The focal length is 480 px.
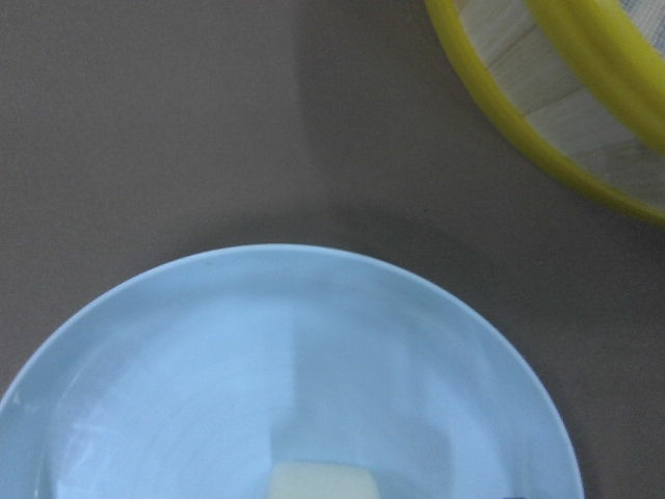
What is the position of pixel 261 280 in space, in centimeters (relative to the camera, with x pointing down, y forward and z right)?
(0.9, 15.2, -2.3)

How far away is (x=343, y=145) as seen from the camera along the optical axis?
0.159 meters

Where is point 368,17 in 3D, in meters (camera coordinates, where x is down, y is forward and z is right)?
(-0.076, 0.156, 0.011)

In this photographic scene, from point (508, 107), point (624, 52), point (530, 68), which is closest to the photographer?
point (624, 52)

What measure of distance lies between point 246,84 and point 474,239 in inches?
3.56

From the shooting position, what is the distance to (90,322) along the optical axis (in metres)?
0.141

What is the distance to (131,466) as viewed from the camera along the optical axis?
6.23 inches

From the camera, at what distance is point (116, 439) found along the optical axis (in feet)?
0.515

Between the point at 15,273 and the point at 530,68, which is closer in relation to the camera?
the point at 530,68

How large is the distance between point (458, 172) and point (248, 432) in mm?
111

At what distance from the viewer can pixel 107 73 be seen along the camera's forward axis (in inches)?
6.07

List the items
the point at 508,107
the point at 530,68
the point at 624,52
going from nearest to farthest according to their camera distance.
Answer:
the point at 624,52 → the point at 530,68 → the point at 508,107

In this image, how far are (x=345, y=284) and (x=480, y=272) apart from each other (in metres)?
0.047

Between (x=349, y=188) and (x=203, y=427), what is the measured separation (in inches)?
3.65

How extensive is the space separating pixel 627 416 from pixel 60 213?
0.666 feet

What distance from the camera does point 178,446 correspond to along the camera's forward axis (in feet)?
0.524

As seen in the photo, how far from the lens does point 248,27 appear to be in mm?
155

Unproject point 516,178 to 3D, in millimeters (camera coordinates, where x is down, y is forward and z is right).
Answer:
(-25, 161, 61)

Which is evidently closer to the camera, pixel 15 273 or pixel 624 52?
pixel 624 52

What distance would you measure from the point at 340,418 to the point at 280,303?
0.044 m

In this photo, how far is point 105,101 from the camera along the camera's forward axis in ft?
0.508

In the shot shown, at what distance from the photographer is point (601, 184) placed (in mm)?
147

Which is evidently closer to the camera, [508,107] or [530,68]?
[530,68]
